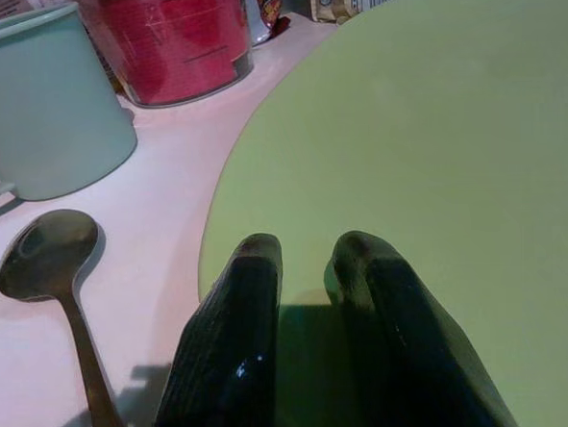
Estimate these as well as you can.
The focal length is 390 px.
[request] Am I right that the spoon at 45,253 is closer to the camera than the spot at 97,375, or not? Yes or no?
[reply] No.
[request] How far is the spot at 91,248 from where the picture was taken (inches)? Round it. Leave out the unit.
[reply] 6
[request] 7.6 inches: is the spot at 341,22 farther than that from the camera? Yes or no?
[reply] Yes.
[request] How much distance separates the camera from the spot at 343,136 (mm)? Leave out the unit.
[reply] 152
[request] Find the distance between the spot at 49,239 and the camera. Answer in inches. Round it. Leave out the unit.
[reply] 7
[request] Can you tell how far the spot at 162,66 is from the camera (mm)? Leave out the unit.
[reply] 274
